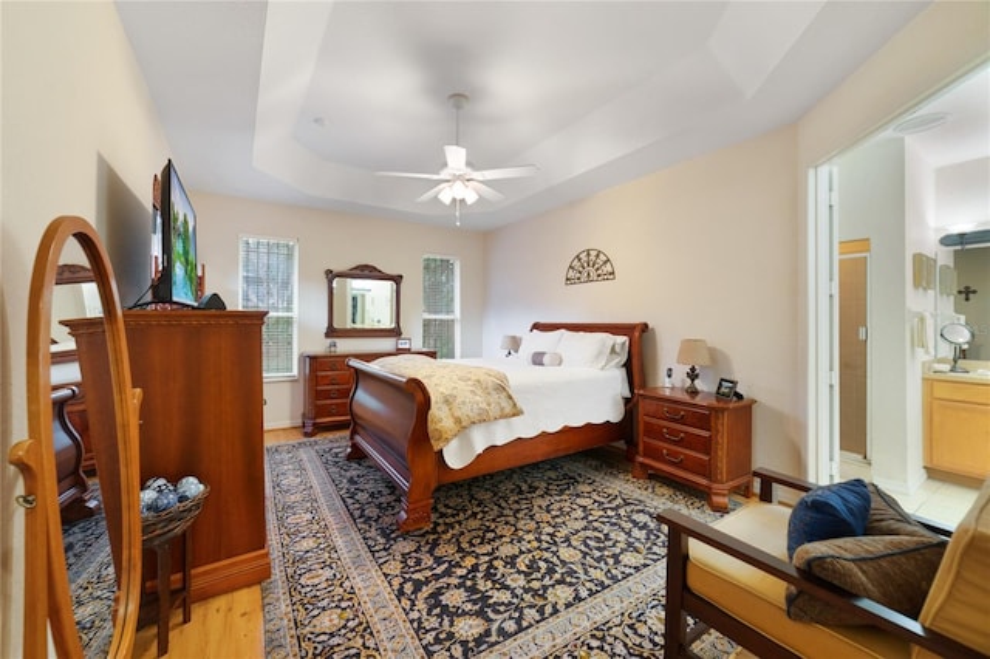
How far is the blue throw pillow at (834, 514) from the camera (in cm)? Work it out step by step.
Edge pixels: (787, 528), (872, 501)
Real size ≈ 26.1 cm
Size in the image = √((872 − 787)² + (528 − 501)²) = 89 px
Focal length ≈ 400 px
Distance from the camera = focal length × real size / size in the image = 400 × 26.1 / 89 = 117.3 cm
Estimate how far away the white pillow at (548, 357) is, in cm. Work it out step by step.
Edge pixels: (530, 358), (562, 359)
Real size ≈ 32.0 cm
Size in the image = √((562 − 530)² + (359 − 358)²) = 32 px
Distance from the camera = focal length × real size / size in the image = 400 × 32.0 / 32 = 400.0 cm
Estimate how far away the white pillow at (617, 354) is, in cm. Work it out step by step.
Edge pixels: (623, 335), (614, 367)
Real size ≈ 31.3 cm
Size in the image = √((623 − 614)² + (367 − 335)²) = 33 px
Distance from the camera = focal length × real size / size in the image = 400 × 31.3 / 33 = 379.4 cm
